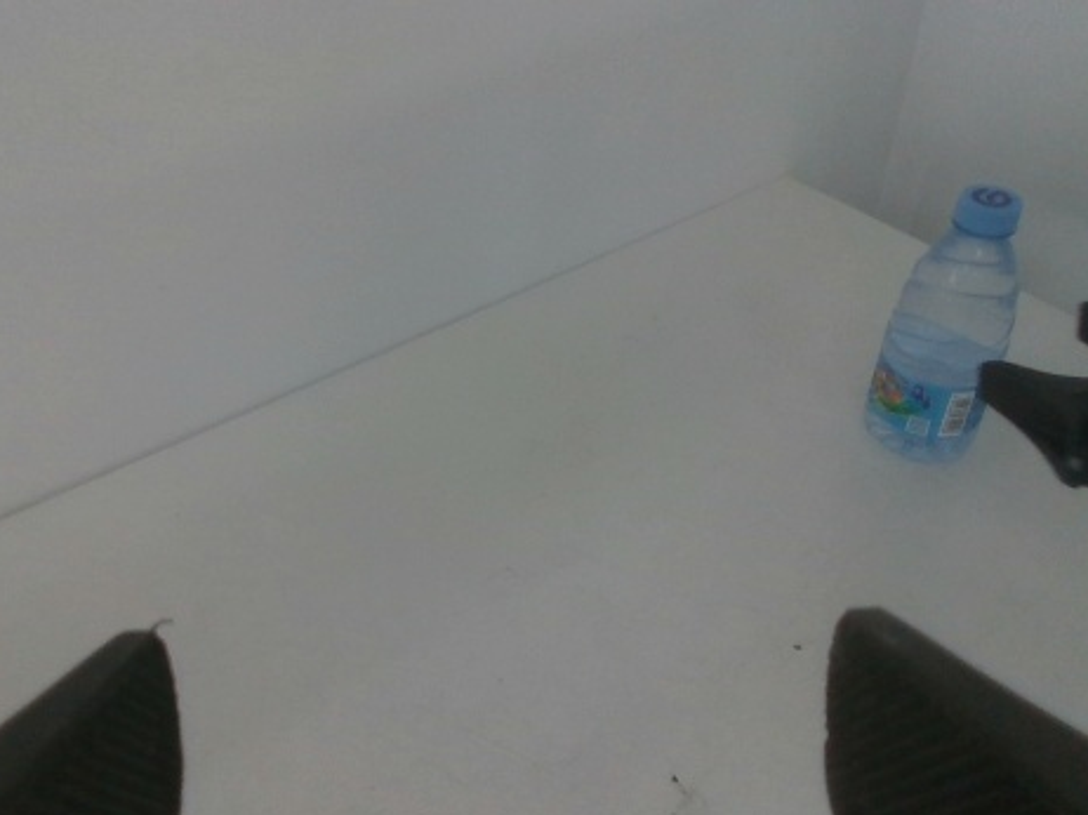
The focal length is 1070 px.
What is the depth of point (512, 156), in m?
0.723
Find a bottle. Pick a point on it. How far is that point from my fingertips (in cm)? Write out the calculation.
Where the fingertips would meet: pixel (503, 702), depth ≈ 11.9 cm
Bottle: pixel (957, 302), depth ≈ 56.1 cm
Ahead = object depth - fingertip depth = 56.1 - 11.9 = 44.2 cm
Right of the fingertips ≈ 25.2 cm
Down from the fingertips ≈ -9.5 cm
Total distance = √(ahead² + right² + down²) = √(44.2² + 25.2² + (-9.5)²) = 51.8 cm
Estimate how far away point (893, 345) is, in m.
0.600
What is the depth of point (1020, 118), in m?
0.855
